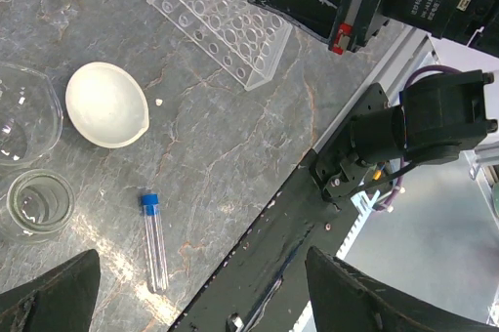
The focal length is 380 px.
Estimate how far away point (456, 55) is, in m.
0.651
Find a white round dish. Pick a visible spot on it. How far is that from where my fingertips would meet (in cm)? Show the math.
Where the fingertips would meet: at (202, 258), depth ≈ 14.9 cm
White round dish: at (106, 102), depth ≈ 29.7 cm
Ahead = object depth - fingertip depth = 29.7 - 14.9 = 14.8 cm
Right of the fingertips ≈ -7.6 cm
Down from the fingertips ≈ -10.3 cm
Total distance = sqrt(ahead^2 + right^2 + down^2) = sqrt(14.8^2 + (-7.6)^2 + (-10.3)^2) = 19.6 cm
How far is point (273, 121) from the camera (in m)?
0.420
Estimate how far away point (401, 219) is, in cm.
55.2
